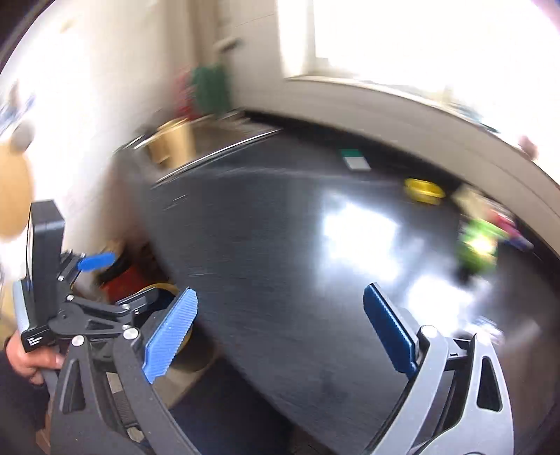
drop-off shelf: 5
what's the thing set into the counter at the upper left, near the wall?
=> a sink
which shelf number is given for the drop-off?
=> shelf 5
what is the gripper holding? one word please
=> nothing
Taking depth into account, what's the distance between the point at pixel (x=355, y=159) and the dark countertop at pixel (x=273, y=245)? Roughly is fine.
=> 32 cm
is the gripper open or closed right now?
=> the gripper is open.
